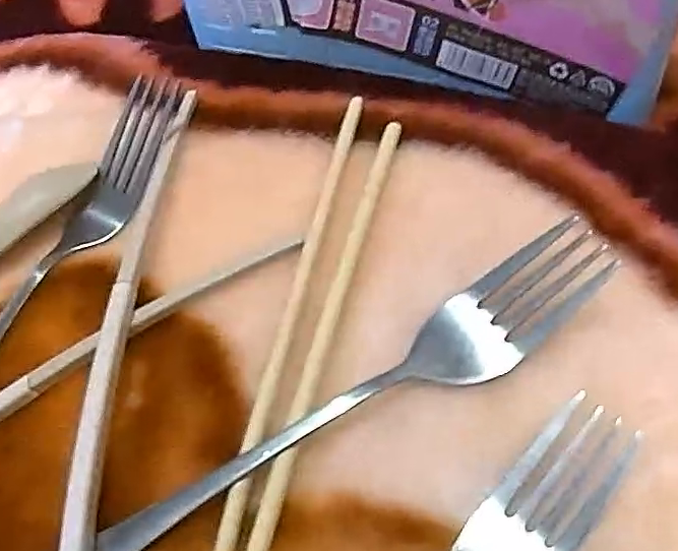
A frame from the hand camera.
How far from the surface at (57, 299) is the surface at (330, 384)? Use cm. 9.4 centimeters
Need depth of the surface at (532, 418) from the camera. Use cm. 13.7 centimeters
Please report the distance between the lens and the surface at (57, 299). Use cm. 18.2 centimeters
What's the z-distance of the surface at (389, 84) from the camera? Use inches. 8.5 inches
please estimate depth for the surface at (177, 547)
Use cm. 13.1 centimeters
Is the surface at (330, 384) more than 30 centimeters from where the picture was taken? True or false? False
